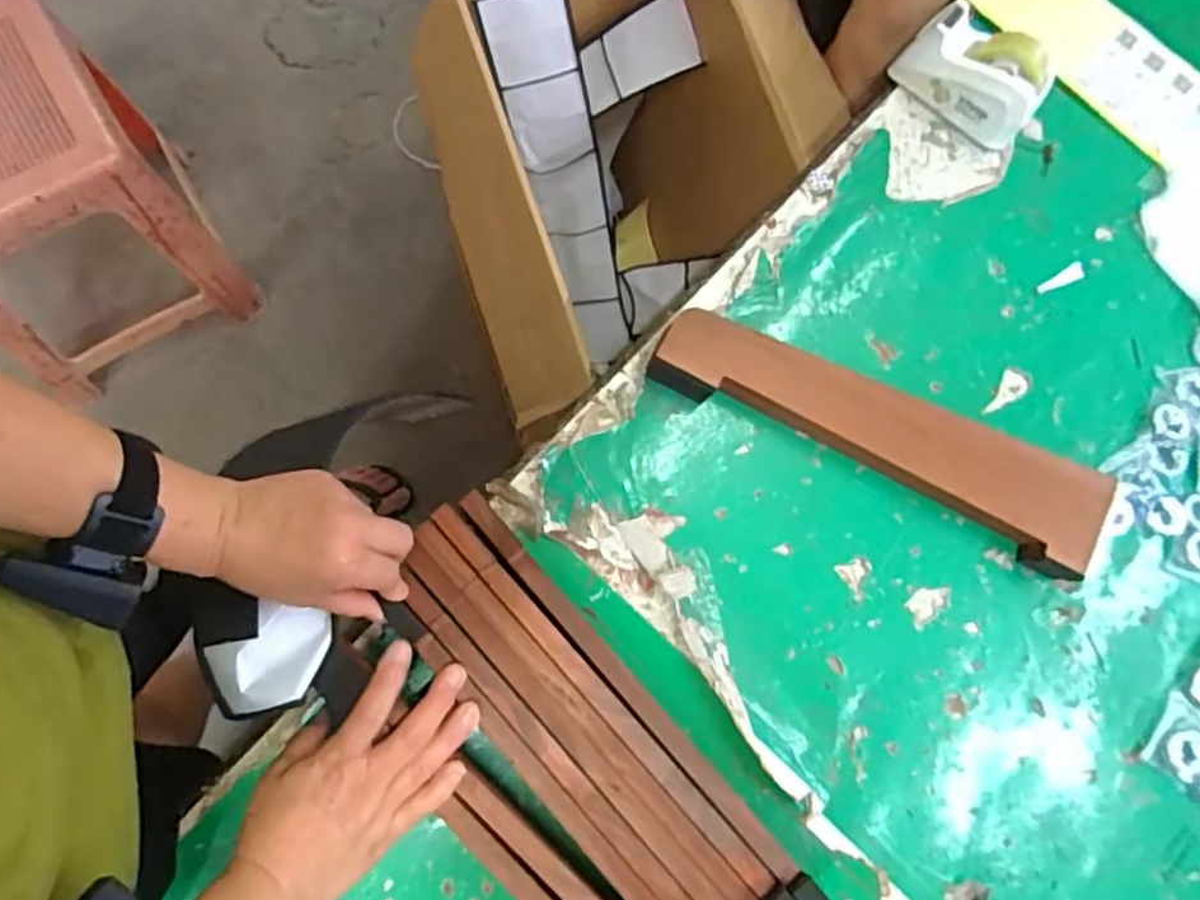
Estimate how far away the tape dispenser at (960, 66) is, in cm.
64.2
